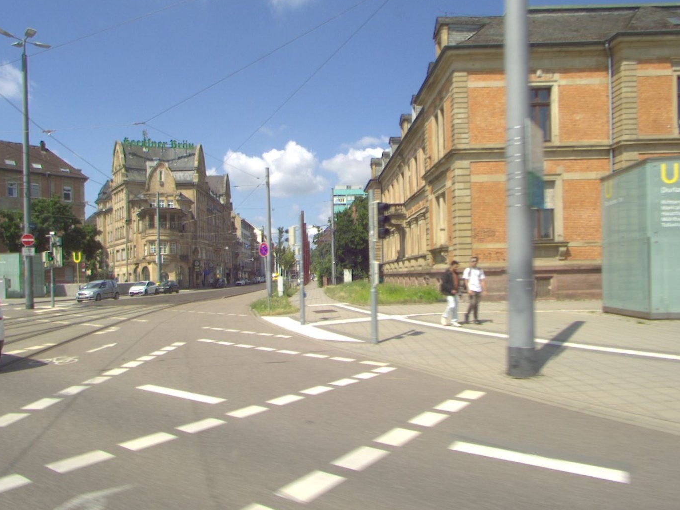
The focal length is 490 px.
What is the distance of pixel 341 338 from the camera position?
12.2 metres

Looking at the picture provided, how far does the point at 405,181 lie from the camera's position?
129 ft

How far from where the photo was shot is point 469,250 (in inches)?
876

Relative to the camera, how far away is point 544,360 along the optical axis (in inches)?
344

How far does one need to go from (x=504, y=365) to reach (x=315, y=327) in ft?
23.5

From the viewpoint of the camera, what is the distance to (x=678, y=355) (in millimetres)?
8792

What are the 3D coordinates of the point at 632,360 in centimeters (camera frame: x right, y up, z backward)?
(486, -171, -843)

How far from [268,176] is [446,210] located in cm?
1006

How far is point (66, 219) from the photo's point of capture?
184ft

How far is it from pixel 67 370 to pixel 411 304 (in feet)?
52.2

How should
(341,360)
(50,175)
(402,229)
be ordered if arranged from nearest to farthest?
1. (341,360)
2. (402,229)
3. (50,175)

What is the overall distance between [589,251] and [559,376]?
1689 centimetres

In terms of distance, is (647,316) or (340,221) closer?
(647,316)

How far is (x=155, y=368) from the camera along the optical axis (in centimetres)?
799

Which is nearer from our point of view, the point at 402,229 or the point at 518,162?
the point at 518,162

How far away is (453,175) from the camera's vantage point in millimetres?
22806

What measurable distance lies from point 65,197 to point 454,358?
69714mm

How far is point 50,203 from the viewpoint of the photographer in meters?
55.5

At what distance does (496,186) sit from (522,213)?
15447 mm

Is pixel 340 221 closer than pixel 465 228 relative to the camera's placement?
No

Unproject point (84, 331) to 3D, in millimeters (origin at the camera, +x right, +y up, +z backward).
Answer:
(-7079, -2047, -13035)

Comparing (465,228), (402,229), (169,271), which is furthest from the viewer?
(169,271)

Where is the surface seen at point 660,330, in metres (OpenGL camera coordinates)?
(7.35, -1.69, -11.71)
